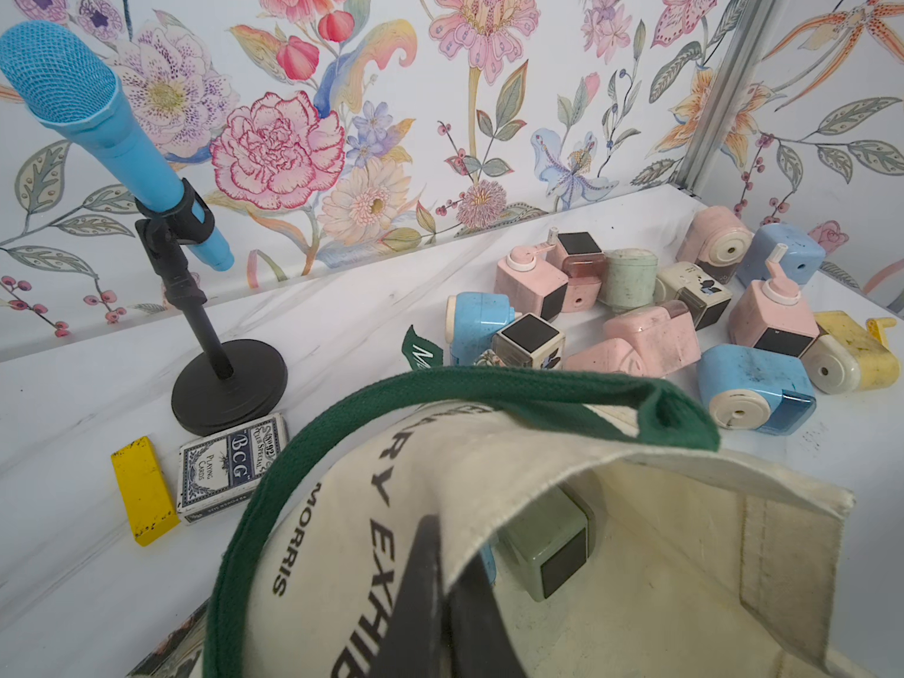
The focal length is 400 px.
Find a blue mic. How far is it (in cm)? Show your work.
Pixel: (68, 88)
Edges: (69, 139), (121, 90)
Size in pixels = √((121 - 69)² + (139 - 90)²) = 71 px
True size ≈ 4.0 cm
Distance = focal length · true size / size in pixels = 400 · 4.0 / 71 = 22.5 cm
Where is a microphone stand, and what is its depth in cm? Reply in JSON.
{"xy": [230, 386], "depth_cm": 40.4}
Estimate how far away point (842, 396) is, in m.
0.43
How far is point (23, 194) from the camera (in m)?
0.40
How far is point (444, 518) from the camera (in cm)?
8.1
